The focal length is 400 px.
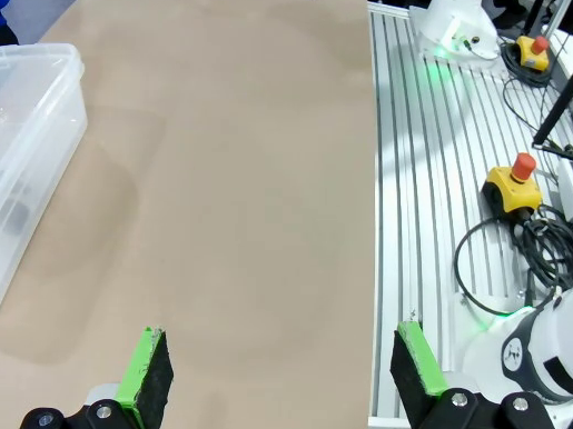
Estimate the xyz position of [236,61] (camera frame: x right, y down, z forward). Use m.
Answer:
(-0.074, -0.229, 0.570)

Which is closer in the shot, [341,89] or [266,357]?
[266,357]

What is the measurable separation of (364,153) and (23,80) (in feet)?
1.507

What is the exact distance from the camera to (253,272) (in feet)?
1.292

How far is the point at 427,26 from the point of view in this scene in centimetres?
88.3

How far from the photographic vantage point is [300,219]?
430mm

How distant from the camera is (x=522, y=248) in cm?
57.9

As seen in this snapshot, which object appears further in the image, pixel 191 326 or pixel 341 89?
pixel 341 89

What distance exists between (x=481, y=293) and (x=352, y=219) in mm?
277

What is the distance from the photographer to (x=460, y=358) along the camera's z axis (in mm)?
498

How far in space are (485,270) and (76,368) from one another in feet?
1.880

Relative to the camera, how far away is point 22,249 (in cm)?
37.4

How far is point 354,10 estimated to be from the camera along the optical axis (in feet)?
2.232

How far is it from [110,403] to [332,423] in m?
0.275

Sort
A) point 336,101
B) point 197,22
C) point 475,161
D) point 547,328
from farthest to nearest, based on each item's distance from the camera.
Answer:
point 475,161 > point 197,22 > point 336,101 > point 547,328

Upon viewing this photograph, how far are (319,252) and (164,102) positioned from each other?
295 mm

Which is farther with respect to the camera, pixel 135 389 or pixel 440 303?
pixel 440 303

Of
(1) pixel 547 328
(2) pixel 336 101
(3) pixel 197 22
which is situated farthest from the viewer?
(3) pixel 197 22

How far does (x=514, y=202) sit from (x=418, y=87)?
0.344 meters

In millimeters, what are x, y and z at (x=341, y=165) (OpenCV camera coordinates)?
(65, -59, 474)

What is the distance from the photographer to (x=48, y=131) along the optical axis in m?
0.372

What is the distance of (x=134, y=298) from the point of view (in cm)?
36.9

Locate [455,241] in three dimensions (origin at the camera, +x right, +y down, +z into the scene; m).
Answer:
(0.269, 0.042, 0.603)
